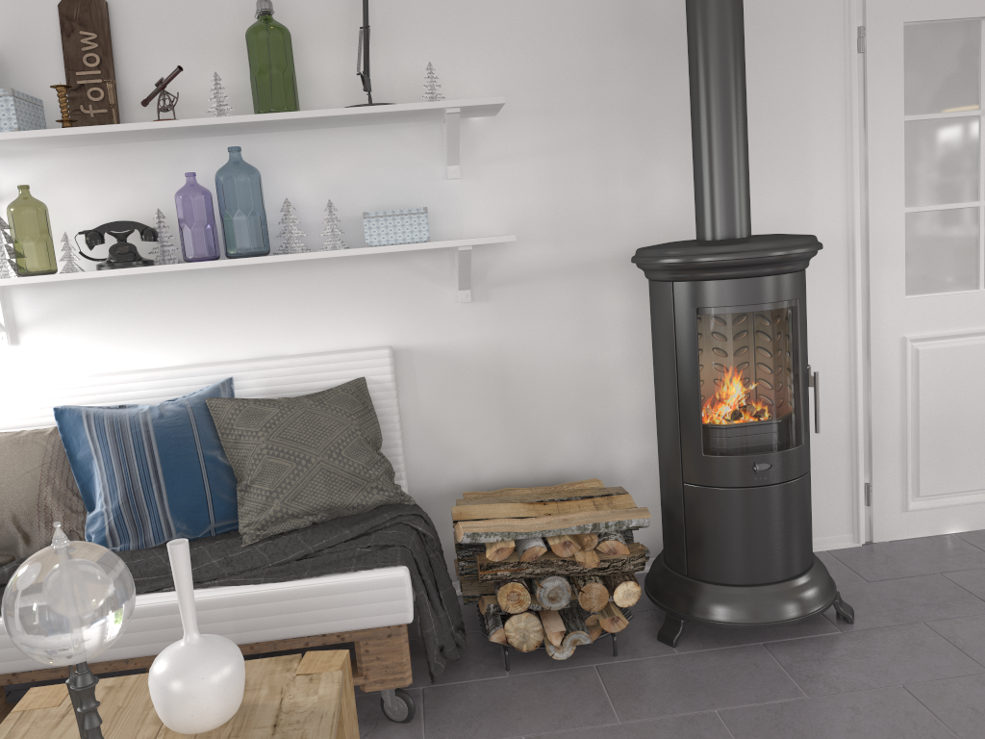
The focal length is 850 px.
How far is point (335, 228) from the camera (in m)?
2.652
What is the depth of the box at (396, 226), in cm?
271.8
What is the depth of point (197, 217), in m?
2.570
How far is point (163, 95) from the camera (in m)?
2.550
